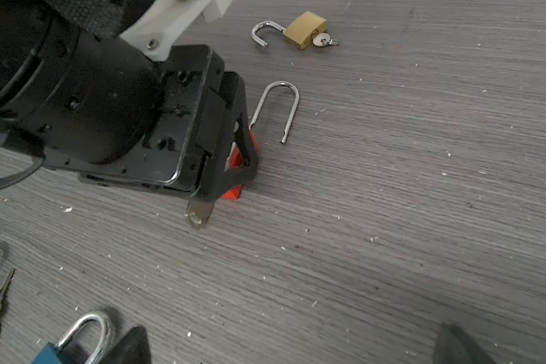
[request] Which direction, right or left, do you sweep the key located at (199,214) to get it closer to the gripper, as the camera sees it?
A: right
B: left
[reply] A
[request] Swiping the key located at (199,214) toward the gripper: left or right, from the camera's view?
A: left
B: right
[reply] B
